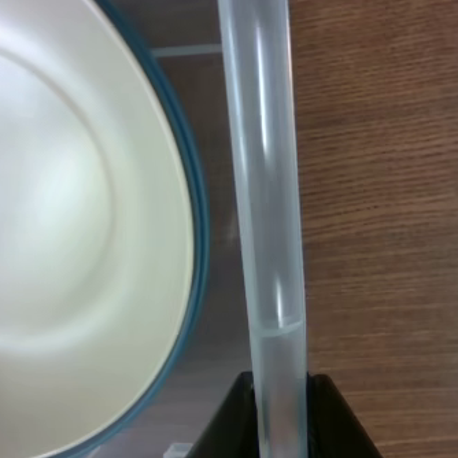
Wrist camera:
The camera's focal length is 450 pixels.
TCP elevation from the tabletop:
12.3 centimeters.
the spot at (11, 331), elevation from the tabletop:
3.2 centimeters.
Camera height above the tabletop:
20.5 centimeters.
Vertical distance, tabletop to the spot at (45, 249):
1.9 centimeters.
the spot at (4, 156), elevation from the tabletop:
1.6 centimeters.
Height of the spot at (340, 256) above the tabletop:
0.0 centimeters.
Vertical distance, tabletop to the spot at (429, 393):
0.0 centimeters.
